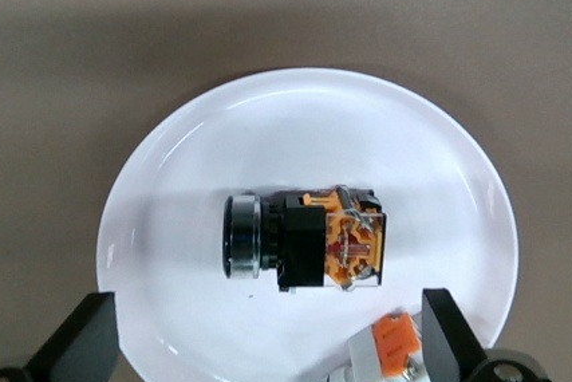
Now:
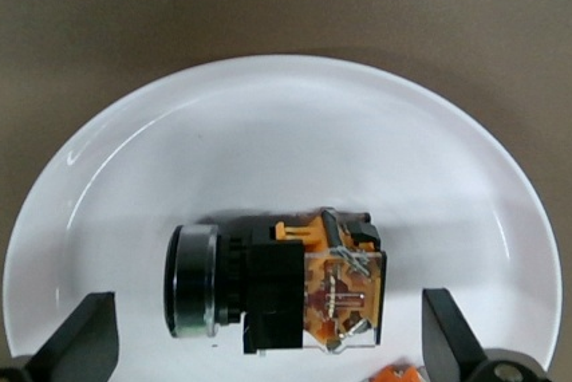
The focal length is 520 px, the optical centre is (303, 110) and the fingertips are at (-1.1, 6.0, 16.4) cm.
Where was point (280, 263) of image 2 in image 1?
[308, 221]
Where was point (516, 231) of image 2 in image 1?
[484, 202]
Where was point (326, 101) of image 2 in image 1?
[340, 102]
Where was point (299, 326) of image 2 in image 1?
[321, 269]
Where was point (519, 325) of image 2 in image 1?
[486, 271]
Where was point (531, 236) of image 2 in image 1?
[495, 208]
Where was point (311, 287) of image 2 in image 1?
[330, 239]
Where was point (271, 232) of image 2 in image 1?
[300, 200]
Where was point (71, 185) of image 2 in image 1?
[147, 168]
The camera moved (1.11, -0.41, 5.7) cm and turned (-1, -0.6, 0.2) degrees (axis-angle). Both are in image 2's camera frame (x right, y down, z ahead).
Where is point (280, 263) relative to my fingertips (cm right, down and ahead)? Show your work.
In image 1: (308, 221)
Lens distortion: small
With the camera's turn undone = (308, 221) rotated by (1, 0.6, -0.2) degrees = (314, 212)
Shift in y = 212 - 263 = -51 px
Pixels from centre = 212 - 110 = 102 px
Depth = (focal length * move down - pixels from centre * move ahead) / shift = (520 * (-0.41) - 102 * 5.7) / (-51) = (-213.2 - 581.4) / (-51) = -794.6 / (-51) = 15.6 cm
Right of the camera = (x - centre x) * depth / focal length = (280 - 303) * 15.6 / 520 = -0.7 cm
Down from the camera = (y - centre y) * depth / focal length = (263 - 110) * 15.6 / 520 = 4.6 cm
Offset = (right, down, depth) - fingertips = (-0.7, 4.6, 15.6) - (-1.1, 6.0, 16.4) = (0.4, -1.4, -0.8) cm
Between the fingers? maybe
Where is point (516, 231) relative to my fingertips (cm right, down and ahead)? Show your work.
In image 1: (484, 202)
Lens distortion: small
With the camera's turn undone = (484, 202) rotated by (1, 0.6, -0.2) degrees = (490, 192)
Shift in y = 192 - 231 = -39 px
Pixels from centre = 192 - 110 = 82 px
Depth = (focal length * move down - pixels from centre * move ahead) / shift = (520 * (-0.41) - 82 * 5.7) / (-39) = (-213.2 - 467.4) / (-39) = -680.6 / (-39) = 17.5 cm
Right of the camera = (x - centre x) * depth / focal length = (516 - 303) * 17.5 / 520 = 7.2 cm
Down from the camera = (y - centre y) * depth / focal length = (231 - 110) * 17.5 / 520 = 4.1 cm
Offset = (right, down, depth) - fingertips = (7.2, 4.1, 17.5) - (-1.1, 6.0, 16.4) = (8.3, -1.9, 1.1) cm
Between the fingers? no
